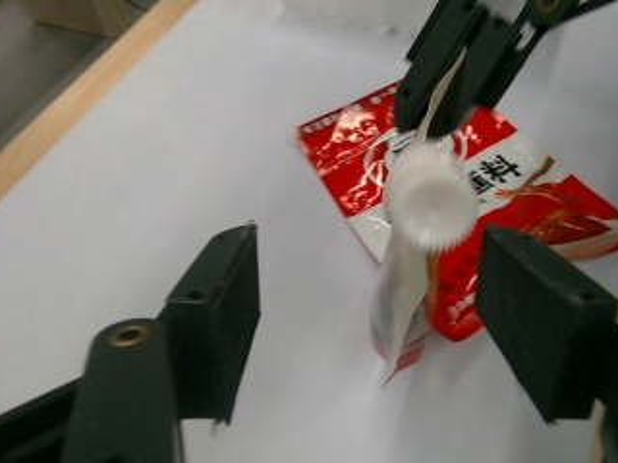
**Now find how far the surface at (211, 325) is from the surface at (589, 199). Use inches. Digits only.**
11.4

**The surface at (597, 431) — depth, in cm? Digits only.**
22.1

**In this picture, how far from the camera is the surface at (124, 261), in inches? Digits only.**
13.2

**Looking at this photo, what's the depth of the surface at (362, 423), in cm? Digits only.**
24.5

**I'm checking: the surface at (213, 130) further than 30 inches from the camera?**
nope

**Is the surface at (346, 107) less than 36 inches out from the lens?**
yep

